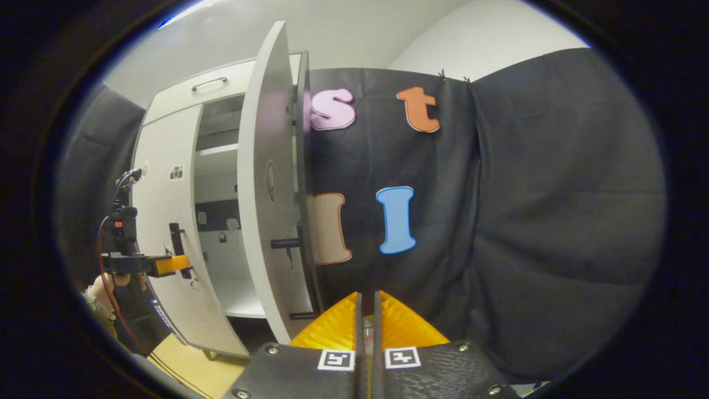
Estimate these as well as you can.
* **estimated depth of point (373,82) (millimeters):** 677
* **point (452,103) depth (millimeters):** 636
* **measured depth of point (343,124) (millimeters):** 648
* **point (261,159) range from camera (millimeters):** 141
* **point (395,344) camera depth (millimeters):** 70
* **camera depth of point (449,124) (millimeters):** 638
